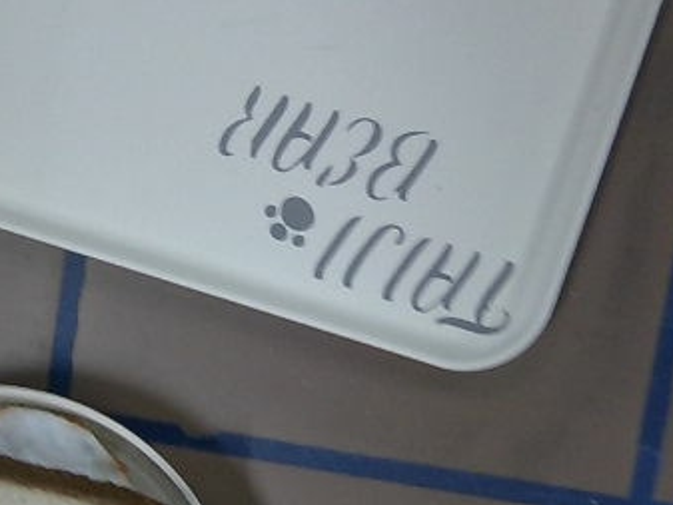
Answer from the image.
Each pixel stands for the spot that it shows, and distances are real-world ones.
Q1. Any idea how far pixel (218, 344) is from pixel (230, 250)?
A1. 1.6 inches

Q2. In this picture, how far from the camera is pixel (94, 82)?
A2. 15.1 inches

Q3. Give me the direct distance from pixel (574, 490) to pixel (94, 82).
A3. 10.1 inches

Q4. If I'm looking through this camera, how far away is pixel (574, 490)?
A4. 14.8 inches

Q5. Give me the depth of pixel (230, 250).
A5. 15.0 inches

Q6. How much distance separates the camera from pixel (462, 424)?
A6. 14.9 inches

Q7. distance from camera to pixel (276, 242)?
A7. 14.9 inches

